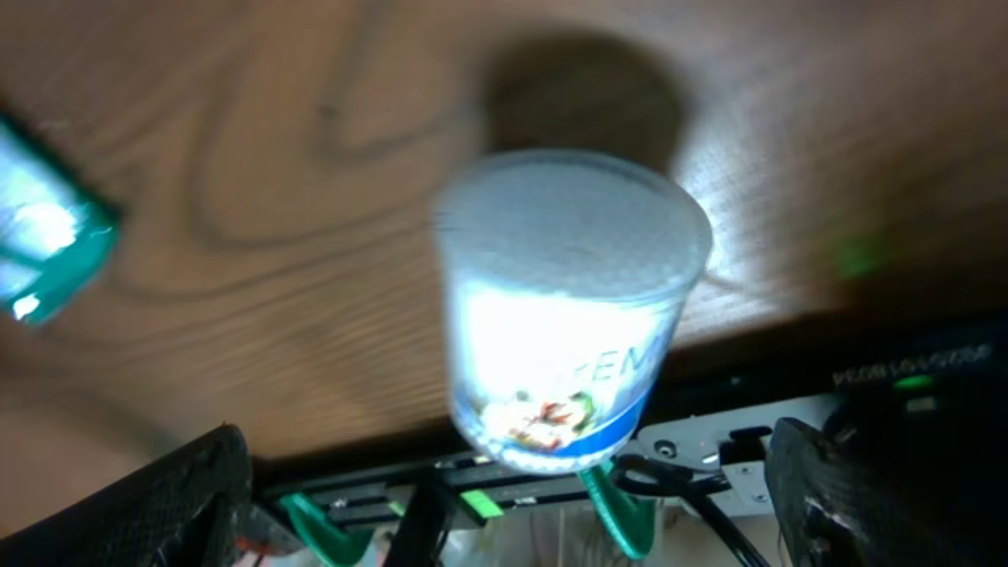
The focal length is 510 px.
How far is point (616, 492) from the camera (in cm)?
24.5
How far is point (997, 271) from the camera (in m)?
0.166
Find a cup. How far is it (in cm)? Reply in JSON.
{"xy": [561, 300], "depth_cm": 12.5}
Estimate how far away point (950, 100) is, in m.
0.143
